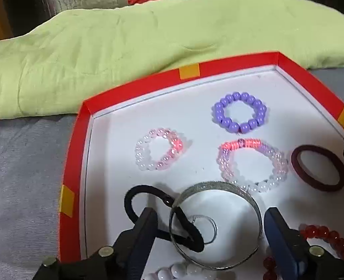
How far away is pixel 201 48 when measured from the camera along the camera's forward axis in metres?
0.25

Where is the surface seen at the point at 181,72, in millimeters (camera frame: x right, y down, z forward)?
(10, -82, 239)

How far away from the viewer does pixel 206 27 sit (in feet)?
0.84

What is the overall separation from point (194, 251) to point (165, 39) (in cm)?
24.5

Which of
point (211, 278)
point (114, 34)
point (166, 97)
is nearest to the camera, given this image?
point (211, 278)

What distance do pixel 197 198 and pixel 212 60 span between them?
0.17 meters

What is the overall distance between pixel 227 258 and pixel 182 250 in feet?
0.10

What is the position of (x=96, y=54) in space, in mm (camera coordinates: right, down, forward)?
(-106, -115, 250)

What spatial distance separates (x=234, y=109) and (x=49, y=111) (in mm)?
250

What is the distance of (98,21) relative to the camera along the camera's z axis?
300mm

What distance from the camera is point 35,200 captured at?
185mm

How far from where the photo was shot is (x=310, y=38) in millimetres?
237

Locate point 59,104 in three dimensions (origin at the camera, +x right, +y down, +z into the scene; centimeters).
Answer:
(-15.7, -5.1, 25.0)

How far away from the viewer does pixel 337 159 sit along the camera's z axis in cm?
13.5

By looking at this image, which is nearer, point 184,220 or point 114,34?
point 184,220

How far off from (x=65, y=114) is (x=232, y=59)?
0.822 ft

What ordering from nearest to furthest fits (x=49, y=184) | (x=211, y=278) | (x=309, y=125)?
(x=211, y=278)
(x=309, y=125)
(x=49, y=184)

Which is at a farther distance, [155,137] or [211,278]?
[155,137]

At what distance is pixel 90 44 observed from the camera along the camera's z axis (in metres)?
0.26

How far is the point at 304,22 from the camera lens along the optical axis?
24.5 centimetres

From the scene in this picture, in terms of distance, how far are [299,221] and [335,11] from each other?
1.336 ft

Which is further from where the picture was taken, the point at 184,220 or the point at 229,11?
the point at 229,11

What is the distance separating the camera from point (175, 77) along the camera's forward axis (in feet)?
0.79
